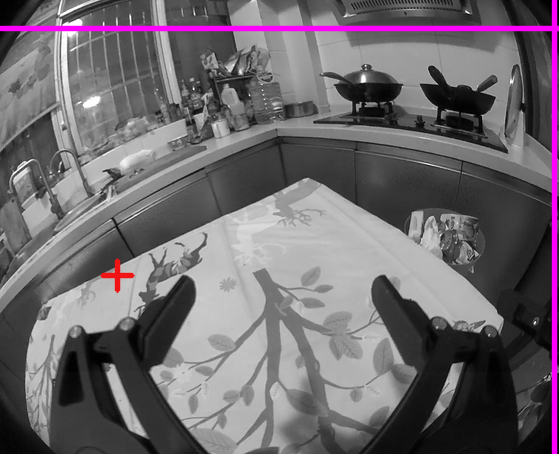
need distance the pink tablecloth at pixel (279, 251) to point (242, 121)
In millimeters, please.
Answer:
865 millimetres
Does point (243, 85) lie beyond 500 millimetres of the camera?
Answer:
yep
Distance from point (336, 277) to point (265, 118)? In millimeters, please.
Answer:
1001 millimetres
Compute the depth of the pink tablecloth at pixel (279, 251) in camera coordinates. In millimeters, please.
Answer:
404 millimetres
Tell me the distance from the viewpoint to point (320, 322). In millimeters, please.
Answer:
270 millimetres
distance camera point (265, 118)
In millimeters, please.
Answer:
1071 millimetres
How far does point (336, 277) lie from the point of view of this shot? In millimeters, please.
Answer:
330 millimetres
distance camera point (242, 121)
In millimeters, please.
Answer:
1016 millimetres
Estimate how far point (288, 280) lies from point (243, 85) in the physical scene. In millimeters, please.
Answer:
1196 millimetres
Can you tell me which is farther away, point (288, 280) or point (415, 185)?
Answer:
point (415, 185)
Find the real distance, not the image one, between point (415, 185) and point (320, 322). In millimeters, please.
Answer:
547 millimetres
